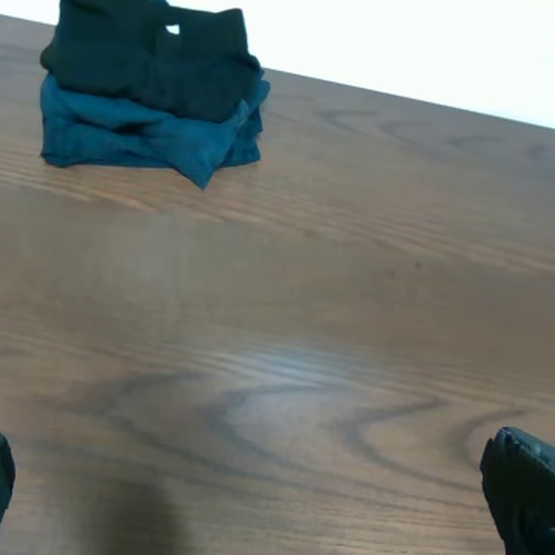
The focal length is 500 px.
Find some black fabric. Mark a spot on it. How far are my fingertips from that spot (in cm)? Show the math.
Where the fingertips would meet: pixel (246, 455), depth ≈ 9.5 cm
Black fabric: pixel (114, 56), depth ≈ 50.6 cm
Forward = object depth − fingertip depth = 50.6 − 9.5 = 41.1 cm
Right of the fingertips ≈ -13.8 cm
Down from the fingertips ≈ -25.9 cm
Distance = √(forward² + right² + down²) = √(41.1² + (-13.8)² + (-25.9)²) = 50.5 cm
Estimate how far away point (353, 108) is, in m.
0.730
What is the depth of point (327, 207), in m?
0.580
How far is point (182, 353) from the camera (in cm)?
42.4
